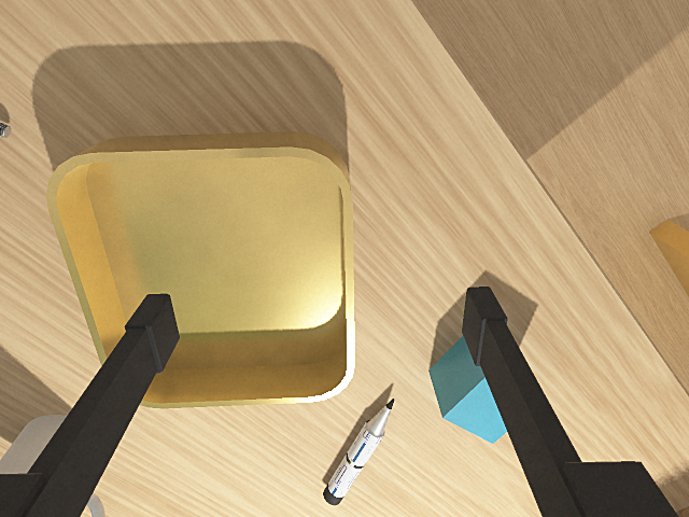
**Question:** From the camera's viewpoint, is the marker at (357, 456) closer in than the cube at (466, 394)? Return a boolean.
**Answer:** false

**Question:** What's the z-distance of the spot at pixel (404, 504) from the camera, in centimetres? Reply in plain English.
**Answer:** The spot at pixel (404, 504) appears at a camera distance of 45.5 centimetres.

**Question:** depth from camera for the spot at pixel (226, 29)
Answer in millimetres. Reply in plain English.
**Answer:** The camera is separated from the spot at pixel (226, 29) by 256 millimetres.

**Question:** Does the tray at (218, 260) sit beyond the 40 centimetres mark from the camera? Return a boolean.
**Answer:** false

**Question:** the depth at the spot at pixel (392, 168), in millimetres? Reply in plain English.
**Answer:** From the viewpoint of this photo, the spot at pixel (392, 168) is 296 millimetres away.

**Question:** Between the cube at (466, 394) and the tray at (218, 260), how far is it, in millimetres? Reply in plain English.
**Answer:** From the tray at (218, 260) to the cube at (466, 394) it is 199 millimetres.

